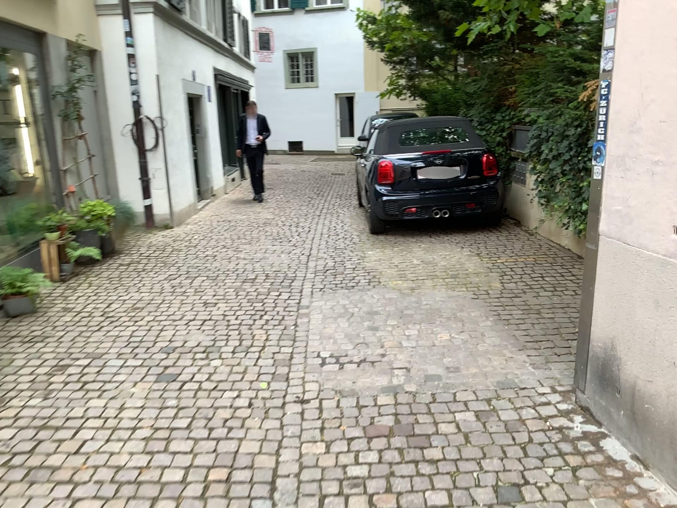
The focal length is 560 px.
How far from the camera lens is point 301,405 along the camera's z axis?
295 cm

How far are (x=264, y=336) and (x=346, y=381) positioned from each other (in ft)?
2.97

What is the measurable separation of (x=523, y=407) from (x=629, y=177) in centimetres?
121

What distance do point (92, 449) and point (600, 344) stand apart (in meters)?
2.37

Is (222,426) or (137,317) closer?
(222,426)

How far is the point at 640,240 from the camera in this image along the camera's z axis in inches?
88.0

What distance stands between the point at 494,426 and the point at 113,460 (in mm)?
1743

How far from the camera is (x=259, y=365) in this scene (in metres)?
3.44

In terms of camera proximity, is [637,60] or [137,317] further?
[137,317]

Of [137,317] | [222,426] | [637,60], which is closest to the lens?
[637,60]

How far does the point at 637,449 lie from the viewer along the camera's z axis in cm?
234

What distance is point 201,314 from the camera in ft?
14.2

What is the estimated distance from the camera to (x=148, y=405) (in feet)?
9.77

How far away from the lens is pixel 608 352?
2.52m

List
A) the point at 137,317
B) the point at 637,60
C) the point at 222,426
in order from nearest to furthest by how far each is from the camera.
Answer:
the point at 637,60
the point at 222,426
the point at 137,317

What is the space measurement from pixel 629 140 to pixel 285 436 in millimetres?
1990

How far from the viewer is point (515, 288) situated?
15.2ft

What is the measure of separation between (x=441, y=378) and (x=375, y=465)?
2.89ft

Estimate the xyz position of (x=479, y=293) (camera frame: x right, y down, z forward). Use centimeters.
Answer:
(119, 32, 457)

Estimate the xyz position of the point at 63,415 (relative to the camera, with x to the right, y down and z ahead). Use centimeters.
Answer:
(-137, 82, 285)

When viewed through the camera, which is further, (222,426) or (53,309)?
(53,309)

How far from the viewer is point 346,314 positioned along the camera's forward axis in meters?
4.23

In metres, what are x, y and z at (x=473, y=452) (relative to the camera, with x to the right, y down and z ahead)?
(0.62, 0.87, 2.46)
